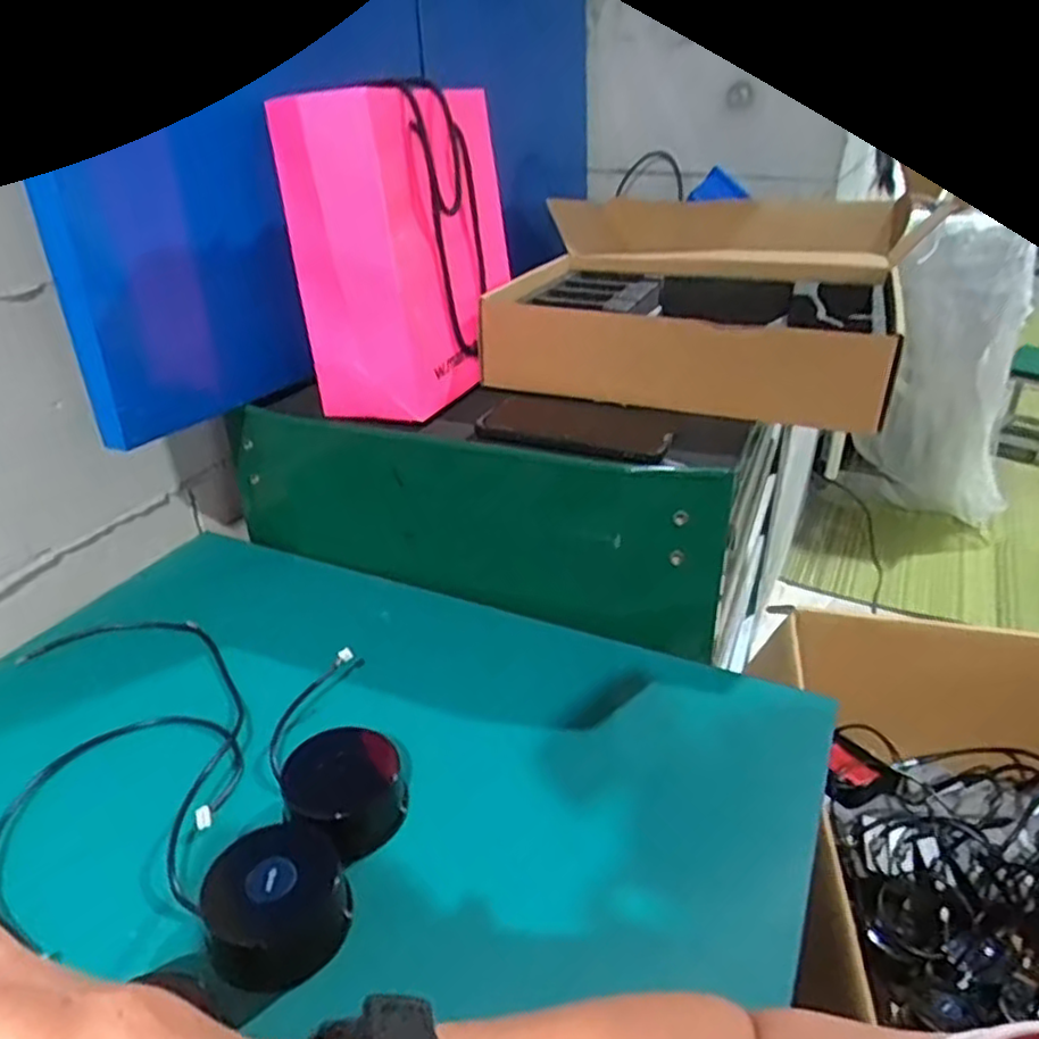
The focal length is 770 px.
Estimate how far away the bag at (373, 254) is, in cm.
69.6
